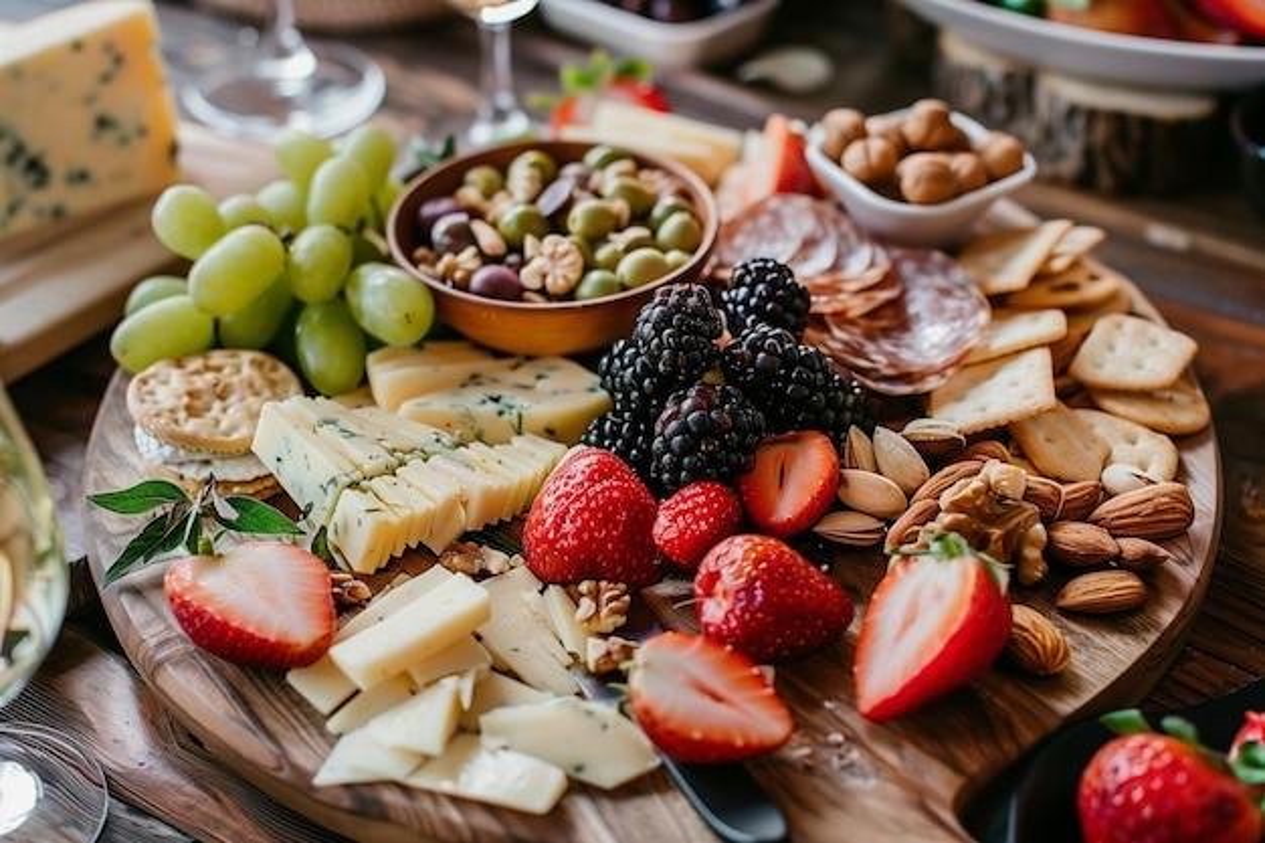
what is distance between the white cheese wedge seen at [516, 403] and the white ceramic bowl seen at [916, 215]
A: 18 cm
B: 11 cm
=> A
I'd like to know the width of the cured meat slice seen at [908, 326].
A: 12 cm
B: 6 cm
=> B
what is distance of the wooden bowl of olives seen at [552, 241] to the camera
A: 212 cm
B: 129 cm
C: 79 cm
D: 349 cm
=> C
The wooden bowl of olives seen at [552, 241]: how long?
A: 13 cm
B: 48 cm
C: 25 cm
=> A
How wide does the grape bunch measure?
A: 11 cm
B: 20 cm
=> A
